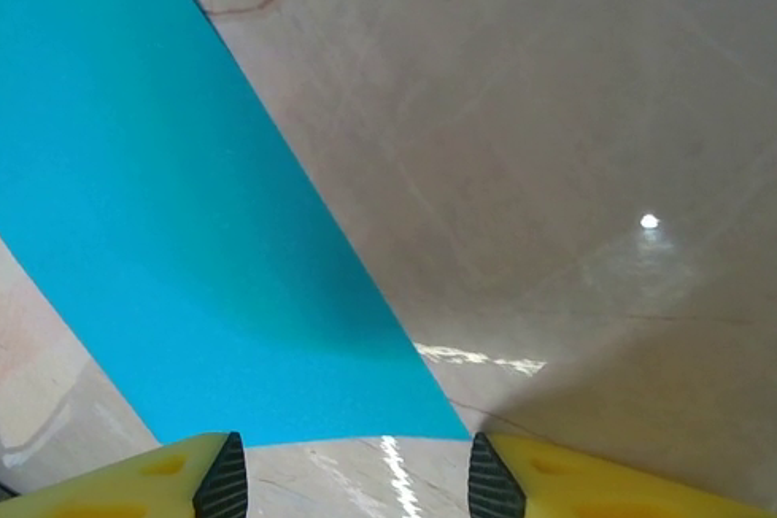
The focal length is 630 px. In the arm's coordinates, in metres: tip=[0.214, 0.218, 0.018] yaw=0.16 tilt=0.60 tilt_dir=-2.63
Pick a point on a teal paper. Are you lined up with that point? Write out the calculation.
Teal paper: pixel (21, 11)
Where the gripper would land if it went straight down: (392, 411)
Gap right in the image ≈ -0.065 m
Gap up in the image ≈ 0.054 m
Image right, in the arm's axes = (cos(yaw), sin(yaw)) = (cos(0.16), sin(0.16)) = (0.987, 0.159)
Image up, in the arm's axes = (-sin(yaw), cos(yaw)) = (-0.159, 0.987)
Move = gap right × image right + gap up × image up = -0.065 × (0.987, 0.159) + 0.054 × (-0.159, 0.987) = (-0.073, 0.043) m
New position = tip + move = (0.214, 0.218) + (-0.073, 0.043) = (0.141, 0.261) m
Distance to move = √((-0.073)² + 0.043²) = 0.085 m
Lined up (within 0.02 m)? 0.085 ≥ 0.02, so no
